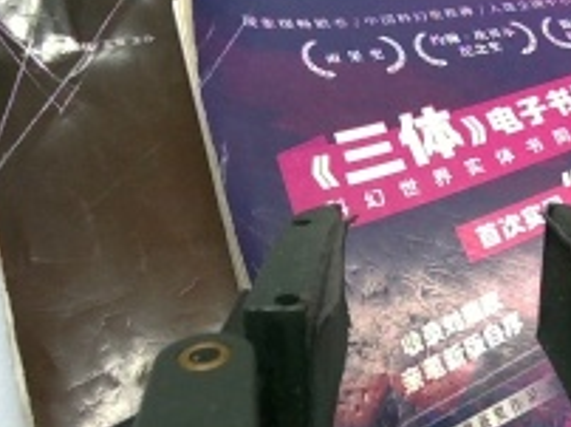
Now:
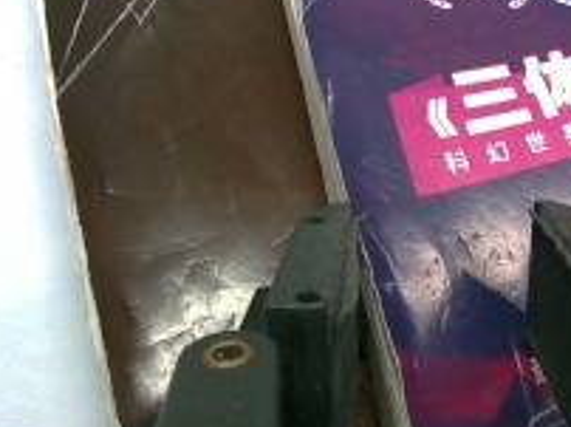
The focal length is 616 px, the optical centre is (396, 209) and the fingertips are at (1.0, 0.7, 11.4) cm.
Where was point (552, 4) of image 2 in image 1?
[426, 66]
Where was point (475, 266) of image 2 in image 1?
[354, 296]
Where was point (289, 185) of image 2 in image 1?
[195, 242]
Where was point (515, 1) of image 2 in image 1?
[393, 66]
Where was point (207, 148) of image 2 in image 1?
[121, 216]
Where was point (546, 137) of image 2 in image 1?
[418, 182]
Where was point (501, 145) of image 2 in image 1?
[377, 192]
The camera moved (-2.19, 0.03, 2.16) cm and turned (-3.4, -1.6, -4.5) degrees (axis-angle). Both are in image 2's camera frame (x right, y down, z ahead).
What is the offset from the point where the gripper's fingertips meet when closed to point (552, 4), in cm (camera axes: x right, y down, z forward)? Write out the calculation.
In image 1: (426, 66)
Lens distortion: small
Without the rotation = (426, 66) rotated by (3.4, 1.6, 4.5) degrees = (457, 30)
Disparity in x = 457 - 552 = -95 px
Pixels from centre = 457 - 396 = 61 px
Depth = (focal length * move right - pixels from centre * move ahead) / disparity = (616 * (-2.19) - 61 * 2.16) / (-95) = (-1349.04 - 131.76) / (-95) = -1480.8 / (-95) = 15.6 cm
Right of the camera = (x - centre x) * depth / focal length = (552 - 396) * 15.6 / 616 = 4.0 cm
Down from the camera = (y - centre y) * depth / focal length = (4 - 209) * 15.6 / 616 = -5.2 cm
Offset = (right, down, depth) - fingertips = (4.0, -5.2, 15.6) - (1.0, 0.7, 11.4) = (3.0, -5.9, 4.2) cm
Would the fingertips close on that exact spot? no
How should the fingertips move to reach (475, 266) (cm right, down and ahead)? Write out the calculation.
In image 1: (354, 296)
Lens distortion: small
Without the rotation = (354, 296) rotated by (3.4, 1.6, 4.5) degrees = (366, 256)
Disparity in x = 366 - 475 = -109 px
Pixels from centre = 366 - 396 = -30 px
Depth = (focal length * move right - pixels from centre * move ahead) / disparity = (616 * (-2.19) - (-30) * 2.16) / (-109) = (-1349.04 - (-64.8)) / (-109) = -1284.24 / (-109) = 11.8 cm
Right of the camera = (x - centre x) * depth / focal length = (475 - 396) * 11.8 / 616 = 1.5 cm
Down from the camera = (y - centre y) * depth / focal length = (266 - 209) * 11.8 / 616 = 1.1 cm
Offset = (right, down, depth) - fingertips = (1.5, 1.1, 11.8) - (1.0, 0.7, 11.4) = (0.5, 0.4, 0.4) cm
Would the fingertips close on that exact spot? yes
